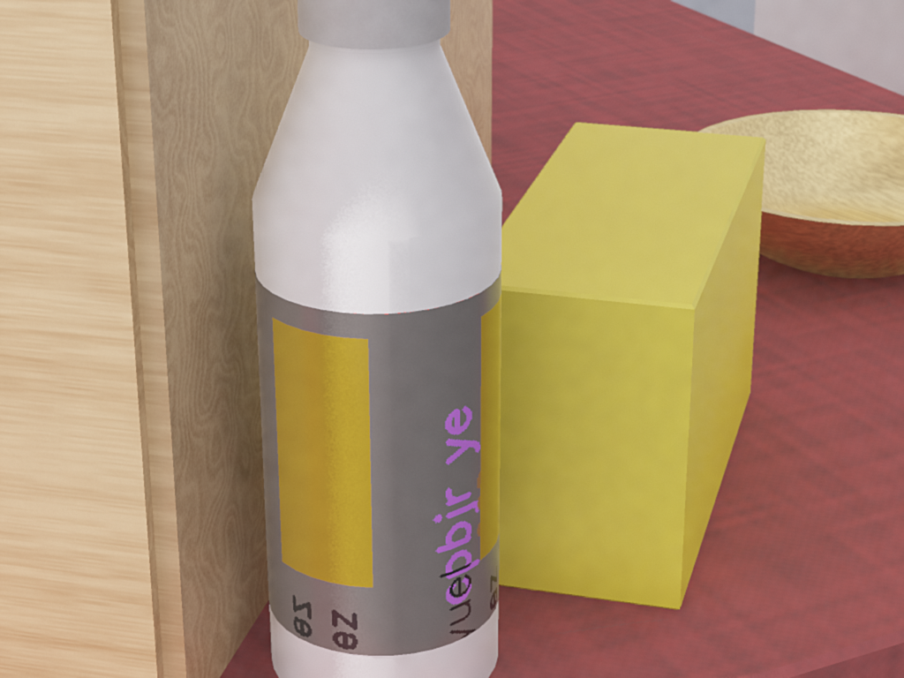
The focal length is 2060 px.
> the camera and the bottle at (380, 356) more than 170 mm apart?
yes
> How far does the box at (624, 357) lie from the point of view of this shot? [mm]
458
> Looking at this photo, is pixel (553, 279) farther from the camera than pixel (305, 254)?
yes
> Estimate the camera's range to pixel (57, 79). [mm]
381
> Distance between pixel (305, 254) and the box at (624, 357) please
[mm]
89
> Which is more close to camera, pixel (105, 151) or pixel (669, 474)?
pixel (105, 151)
